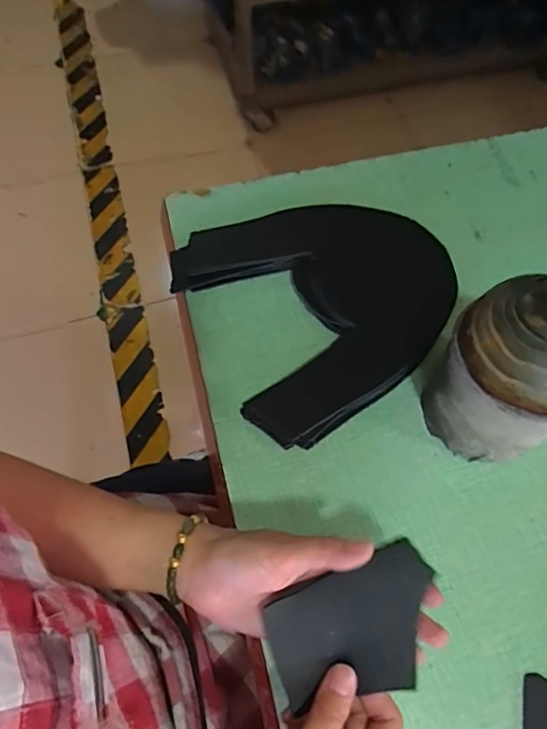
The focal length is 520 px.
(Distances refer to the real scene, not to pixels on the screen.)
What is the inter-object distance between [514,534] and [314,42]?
56.82 inches

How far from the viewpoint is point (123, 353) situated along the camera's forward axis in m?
1.32

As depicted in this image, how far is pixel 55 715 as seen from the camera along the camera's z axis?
0.744 feet

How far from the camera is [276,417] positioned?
45.0 cm

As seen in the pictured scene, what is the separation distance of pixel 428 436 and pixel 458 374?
4.13 inches

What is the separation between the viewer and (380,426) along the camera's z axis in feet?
1.51

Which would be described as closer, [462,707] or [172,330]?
[462,707]

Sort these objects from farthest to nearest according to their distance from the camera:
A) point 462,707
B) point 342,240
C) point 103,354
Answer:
point 103,354, point 342,240, point 462,707

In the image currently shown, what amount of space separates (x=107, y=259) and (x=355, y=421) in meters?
1.14

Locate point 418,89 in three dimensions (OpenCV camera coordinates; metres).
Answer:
(0.450, -0.852, 1.589)

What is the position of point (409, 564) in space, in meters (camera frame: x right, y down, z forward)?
(0.084, 0.123, 0.322)

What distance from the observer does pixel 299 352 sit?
1.611 feet

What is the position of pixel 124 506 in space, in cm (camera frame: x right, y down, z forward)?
(-10.0, 9.6, 36.0)

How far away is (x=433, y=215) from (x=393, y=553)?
0.38m

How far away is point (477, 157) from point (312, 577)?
19.60 inches

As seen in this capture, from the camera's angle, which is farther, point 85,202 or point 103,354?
point 85,202

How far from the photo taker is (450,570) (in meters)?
0.41

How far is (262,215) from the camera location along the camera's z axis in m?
0.55

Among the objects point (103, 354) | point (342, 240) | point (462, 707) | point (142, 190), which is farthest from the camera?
point (142, 190)

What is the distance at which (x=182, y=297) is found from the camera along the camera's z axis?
1.681 ft

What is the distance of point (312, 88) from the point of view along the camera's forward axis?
1552 millimetres

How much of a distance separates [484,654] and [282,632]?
16.7cm

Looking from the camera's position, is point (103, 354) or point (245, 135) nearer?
point (103, 354)
